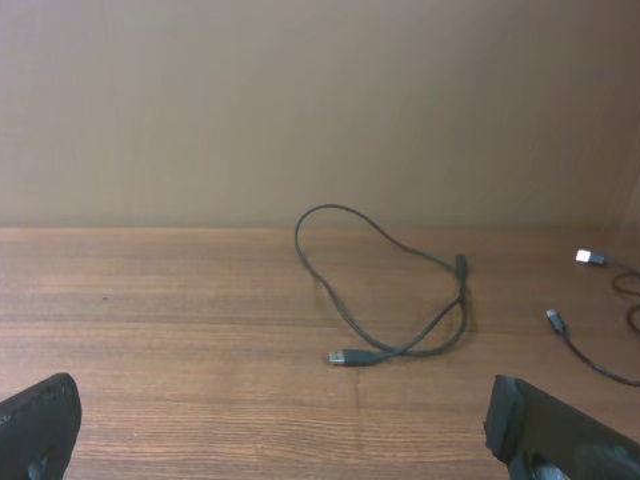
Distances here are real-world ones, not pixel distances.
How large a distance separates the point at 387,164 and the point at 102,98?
1.295 feet

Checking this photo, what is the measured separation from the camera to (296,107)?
0.572 m

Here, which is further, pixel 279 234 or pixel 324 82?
pixel 279 234

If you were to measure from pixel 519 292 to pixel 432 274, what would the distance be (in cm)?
9.4

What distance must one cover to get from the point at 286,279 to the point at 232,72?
27.5 centimetres

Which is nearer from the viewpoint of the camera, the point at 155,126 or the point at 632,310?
the point at 632,310

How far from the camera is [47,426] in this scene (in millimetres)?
79

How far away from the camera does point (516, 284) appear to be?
0.509m

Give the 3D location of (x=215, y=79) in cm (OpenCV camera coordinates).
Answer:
(-13.5, -20.8, 54.9)

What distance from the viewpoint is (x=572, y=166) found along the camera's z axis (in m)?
0.634

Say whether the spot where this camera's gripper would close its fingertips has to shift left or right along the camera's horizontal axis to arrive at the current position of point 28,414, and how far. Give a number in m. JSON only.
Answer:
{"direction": "left", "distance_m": 0.045}

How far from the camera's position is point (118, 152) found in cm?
58.1

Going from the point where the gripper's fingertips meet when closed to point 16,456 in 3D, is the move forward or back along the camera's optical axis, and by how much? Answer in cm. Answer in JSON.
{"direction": "back", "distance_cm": 2.4}

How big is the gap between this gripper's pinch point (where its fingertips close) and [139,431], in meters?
0.262

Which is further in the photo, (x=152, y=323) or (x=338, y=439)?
(x=152, y=323)

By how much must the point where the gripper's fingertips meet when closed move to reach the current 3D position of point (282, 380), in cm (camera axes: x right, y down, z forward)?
(-2.5, 8.1, 26.1)

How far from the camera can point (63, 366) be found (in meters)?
0.357

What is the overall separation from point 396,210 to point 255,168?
0.704 feet

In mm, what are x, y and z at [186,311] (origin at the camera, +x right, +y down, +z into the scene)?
(-138, 73, 436)

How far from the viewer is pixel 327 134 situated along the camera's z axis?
1.936 ft

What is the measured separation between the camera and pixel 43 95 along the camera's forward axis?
1.775 ft

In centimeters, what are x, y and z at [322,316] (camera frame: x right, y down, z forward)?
(0.2, 7.7, 43.7)

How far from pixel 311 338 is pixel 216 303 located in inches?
4.46

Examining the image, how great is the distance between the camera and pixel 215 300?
0.456 meters

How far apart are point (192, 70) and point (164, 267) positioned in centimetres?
25.4

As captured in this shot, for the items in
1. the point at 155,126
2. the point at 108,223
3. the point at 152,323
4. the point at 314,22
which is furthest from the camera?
the point at 108,223

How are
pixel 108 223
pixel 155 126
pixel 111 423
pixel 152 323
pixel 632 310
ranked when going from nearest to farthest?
pixel 111 423
pixel 152 323
pixel 632 310
pixel 155 126
pixel 108 223
